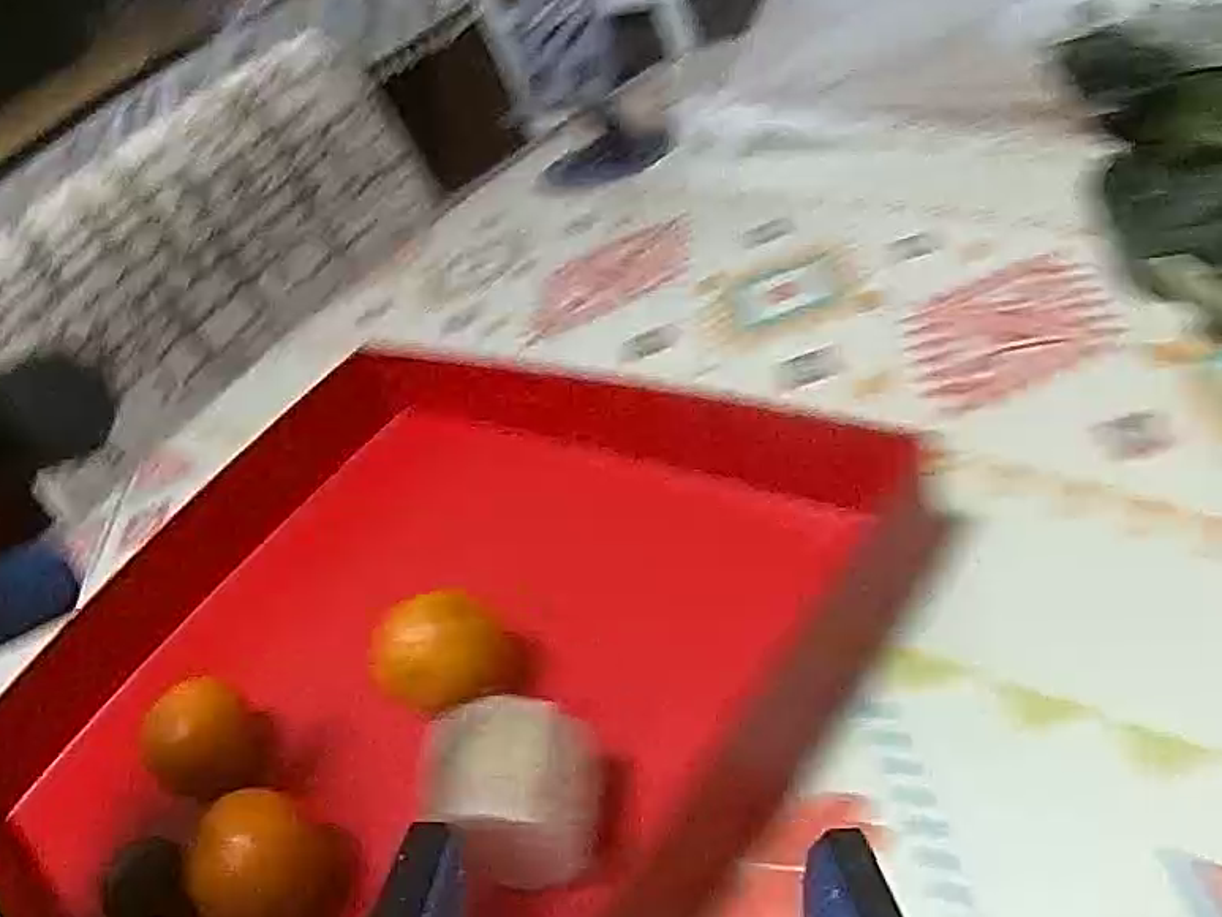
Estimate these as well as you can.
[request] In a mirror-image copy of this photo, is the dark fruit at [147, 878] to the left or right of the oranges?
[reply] right
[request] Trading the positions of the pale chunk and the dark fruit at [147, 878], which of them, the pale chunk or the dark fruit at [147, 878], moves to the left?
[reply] the pale chunk
